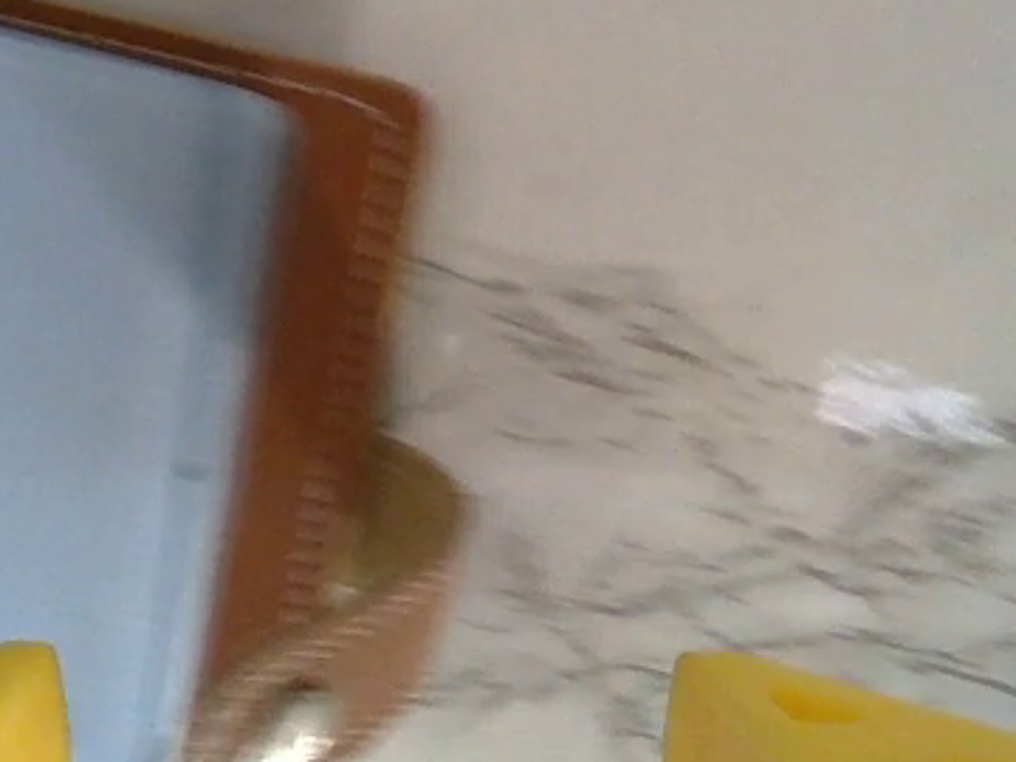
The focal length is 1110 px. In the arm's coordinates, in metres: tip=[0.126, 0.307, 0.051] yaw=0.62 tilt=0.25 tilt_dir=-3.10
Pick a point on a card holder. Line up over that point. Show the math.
Card holder: pixel (345, 523)
Where the gripper would land: (440, 489)
Gap right in the picture ≈ -0.011 m
Gap up in the picture ≈ -0.005 m
Picture right, in the arm's axes = (cos(yaw), sin(yaw)) = (cos(0.62), sin(0.62)) = (0.814, 0.581)
Picture up, in the arm's axes = (-sin(yaw), cos(yaw)) = (-0.581, 0.814)
Move = gap right × picture right + gap up × picture up = -0.011 × (0.814, 0.581) + (-0.005) × (-0.581, 0.814) = (-0.006, -0.010) m
Target = tip + move = (0.126, 0.307) + (-0.006, -0.010) = (0.120, 0.297) m
Distance to move = √((-0.006)² + (-0.010)²) = 0.012 m
Lined up to begin with (within 0.02 m)? 0.012 < 0.02, so yes
